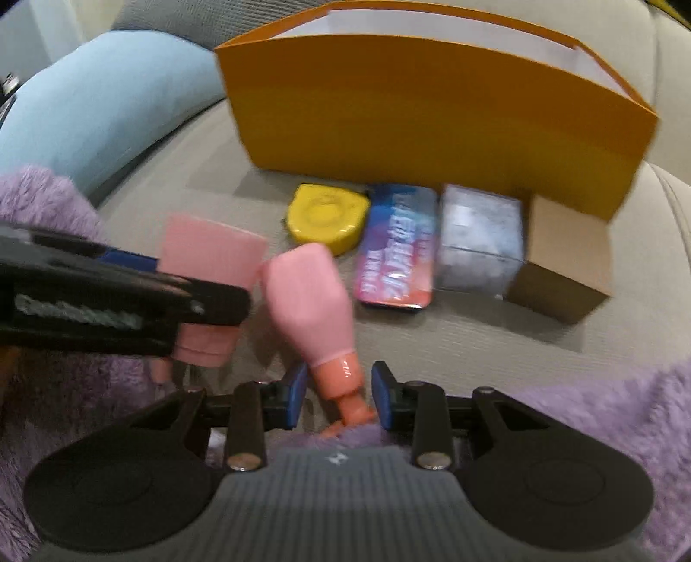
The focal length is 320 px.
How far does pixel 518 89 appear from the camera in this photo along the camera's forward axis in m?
0.128

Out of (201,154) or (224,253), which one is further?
(201,154)

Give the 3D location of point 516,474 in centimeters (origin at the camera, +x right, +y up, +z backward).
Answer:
(3.2, -3.4, -4.9)

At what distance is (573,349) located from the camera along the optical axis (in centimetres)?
16.1

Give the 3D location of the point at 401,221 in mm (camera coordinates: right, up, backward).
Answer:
(33, 45, -196)

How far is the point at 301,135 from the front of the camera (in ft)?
0.689

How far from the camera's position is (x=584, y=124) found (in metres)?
0.124

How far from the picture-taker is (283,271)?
0.154 meters

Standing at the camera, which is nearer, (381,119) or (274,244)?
(381,119)

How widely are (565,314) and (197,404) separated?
0.623ft

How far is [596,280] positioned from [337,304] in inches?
5.30

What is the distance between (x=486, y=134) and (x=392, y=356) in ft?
0.455

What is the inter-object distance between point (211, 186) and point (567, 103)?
27.7cm

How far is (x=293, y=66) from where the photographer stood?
162 millimetres

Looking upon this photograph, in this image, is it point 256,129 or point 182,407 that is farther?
point 256,129

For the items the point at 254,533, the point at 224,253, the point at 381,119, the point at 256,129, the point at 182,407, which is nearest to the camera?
the point at 254,533

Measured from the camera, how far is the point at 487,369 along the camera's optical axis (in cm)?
16.2

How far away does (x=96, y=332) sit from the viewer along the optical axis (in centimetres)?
6.2

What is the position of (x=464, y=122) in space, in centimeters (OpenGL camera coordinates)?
(6.7, 9.9, -16.0)

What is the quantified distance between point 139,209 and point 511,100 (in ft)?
1.044

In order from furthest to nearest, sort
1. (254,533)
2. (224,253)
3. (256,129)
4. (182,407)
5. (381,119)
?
1. (256,129)
2. (381,119)
3. (224,253)
4. (182,407)
5. (254,533)

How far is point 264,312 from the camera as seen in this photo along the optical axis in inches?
7.56

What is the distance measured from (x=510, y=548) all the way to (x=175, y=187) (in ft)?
1.096
